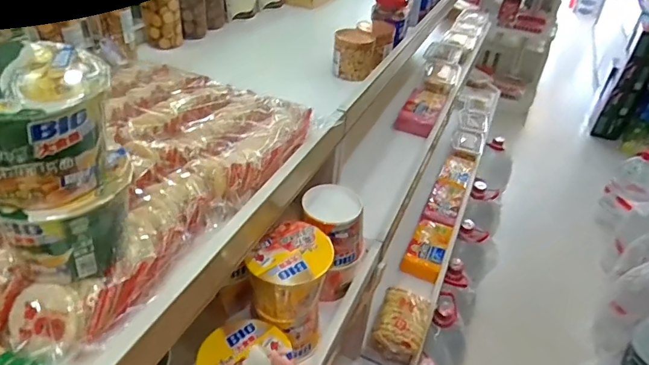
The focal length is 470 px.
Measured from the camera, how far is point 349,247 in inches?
34.39

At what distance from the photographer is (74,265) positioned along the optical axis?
0.48 m

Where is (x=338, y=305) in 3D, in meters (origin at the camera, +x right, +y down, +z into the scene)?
(0.028, 0.245, 0.931)

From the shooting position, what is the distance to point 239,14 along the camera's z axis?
144.2 cm

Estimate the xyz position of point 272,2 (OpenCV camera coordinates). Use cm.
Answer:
(-17.7, -61.2, 157.7)

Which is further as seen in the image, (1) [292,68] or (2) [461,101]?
(2) [461,101]

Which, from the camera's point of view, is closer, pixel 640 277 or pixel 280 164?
pixel 280 164

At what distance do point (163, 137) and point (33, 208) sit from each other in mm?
333

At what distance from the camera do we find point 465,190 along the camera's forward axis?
1.96m

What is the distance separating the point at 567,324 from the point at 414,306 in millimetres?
945

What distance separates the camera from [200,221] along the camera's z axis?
0.64 m

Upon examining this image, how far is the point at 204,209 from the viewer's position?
64.4 cm

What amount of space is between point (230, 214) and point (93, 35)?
0.61 m

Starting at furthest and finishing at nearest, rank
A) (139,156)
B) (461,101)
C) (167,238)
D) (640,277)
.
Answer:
(461,101) > (640,277) > (139,156) > (167,238)

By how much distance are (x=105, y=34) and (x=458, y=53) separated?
1.60 metres

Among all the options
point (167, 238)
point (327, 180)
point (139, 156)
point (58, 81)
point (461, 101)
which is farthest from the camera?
point (461, 101)

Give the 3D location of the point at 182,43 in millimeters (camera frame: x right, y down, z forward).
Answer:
(-385, -378, 1262)

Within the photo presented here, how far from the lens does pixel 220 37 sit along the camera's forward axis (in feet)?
4.49

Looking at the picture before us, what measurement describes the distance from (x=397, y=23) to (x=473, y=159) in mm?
973

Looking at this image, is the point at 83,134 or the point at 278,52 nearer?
the point at 83,134

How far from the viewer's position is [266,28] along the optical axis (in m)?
1.48

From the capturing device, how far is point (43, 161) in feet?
1.31

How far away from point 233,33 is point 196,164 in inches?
32.56
